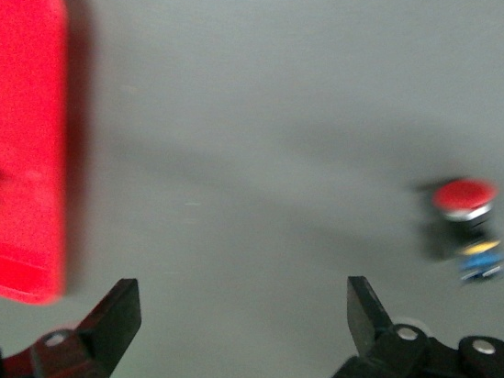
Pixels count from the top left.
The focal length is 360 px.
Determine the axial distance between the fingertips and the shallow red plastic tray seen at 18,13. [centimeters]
14.7 centimeters.
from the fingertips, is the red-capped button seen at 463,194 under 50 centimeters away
Yep.
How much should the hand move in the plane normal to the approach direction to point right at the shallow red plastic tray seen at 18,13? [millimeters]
198 millimeters to the left, 178 millimeters up.
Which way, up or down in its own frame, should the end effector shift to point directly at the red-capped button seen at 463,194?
Up.
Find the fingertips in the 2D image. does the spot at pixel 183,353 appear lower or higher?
Lower.
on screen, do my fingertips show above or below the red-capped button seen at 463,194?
Below.
